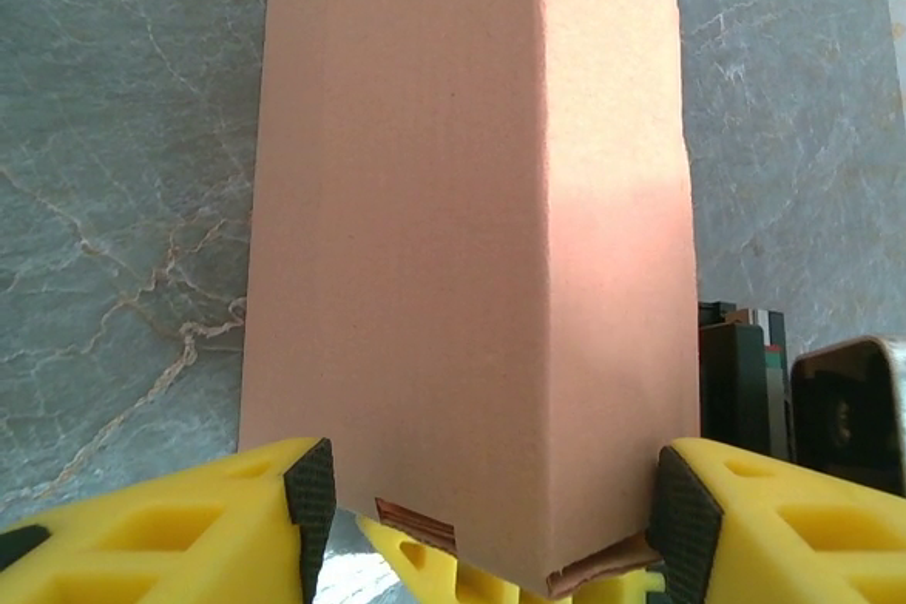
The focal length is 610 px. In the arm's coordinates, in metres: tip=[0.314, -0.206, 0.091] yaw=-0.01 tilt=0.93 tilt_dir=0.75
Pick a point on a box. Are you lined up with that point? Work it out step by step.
Box: at (471, 300)
Spot straight below the gripper: (494, 465)
Gap right in the picture ≈ -0.009 m
Gap up in the picture ≈ 0.026 m
Picture right, in the arm's axes = (cos(yaw), sin(yaw)) = (cos(-0.01), sin(-0.01)) = (1.000, -0.010)
Picture up, in the arm's axes = (-sin(yaw), cos(yaw)) = (0.010, 1.000)
Move = gap right × picture right + gap up × picture up = -0.009 × (1.000, -0.010) + 0.026 × (0.010, 1.000) = (-0.009, 0.026) m
Goal = tip + move = (0.314, -0.206) + (-0.009, 0.026) = (0.305, -0.180) m
Length of the move = √((-0.009)² + 0.026²) = 0.028 m
Lined up (within 0.02 m)? 0.028 ≥ 0.02, so no
